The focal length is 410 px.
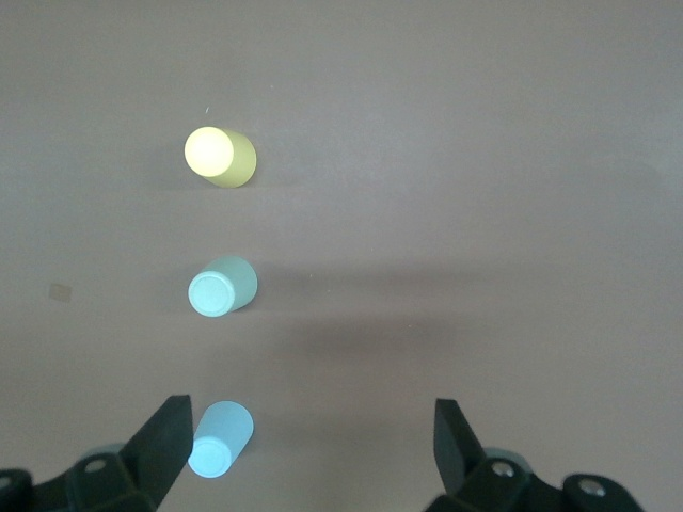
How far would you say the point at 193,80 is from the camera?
54.0 cm

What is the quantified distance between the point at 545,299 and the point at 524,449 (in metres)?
0.23

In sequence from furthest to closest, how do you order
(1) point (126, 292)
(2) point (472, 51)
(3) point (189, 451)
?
(1) point (126, 292) → (2) point (472, 51) → (3) point (189, 451)

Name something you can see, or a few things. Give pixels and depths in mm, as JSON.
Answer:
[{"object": "light blue cup", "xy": [219, 438], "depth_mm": 512}, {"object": "grey-green cup", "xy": [222, 287], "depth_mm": 484}]

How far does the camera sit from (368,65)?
53.7 cm

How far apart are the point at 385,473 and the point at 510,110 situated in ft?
1.78

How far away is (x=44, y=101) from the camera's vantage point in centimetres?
54.4

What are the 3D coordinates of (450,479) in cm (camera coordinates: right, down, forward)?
(3.3, 6.8, 12.6)

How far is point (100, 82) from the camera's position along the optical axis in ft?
1.77

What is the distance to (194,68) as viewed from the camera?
0.54m

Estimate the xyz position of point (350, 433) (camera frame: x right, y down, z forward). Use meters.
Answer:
(0.009, 0.257, 0.600)

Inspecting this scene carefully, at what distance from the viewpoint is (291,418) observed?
598mm

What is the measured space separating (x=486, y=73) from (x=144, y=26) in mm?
450

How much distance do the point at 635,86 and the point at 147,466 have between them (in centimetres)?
67.3

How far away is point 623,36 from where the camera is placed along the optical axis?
0.53 metres

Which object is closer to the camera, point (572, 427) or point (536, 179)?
point (536, 179)

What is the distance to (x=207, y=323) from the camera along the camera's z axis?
581mm

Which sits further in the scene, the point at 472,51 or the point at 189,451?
the point at 472,51
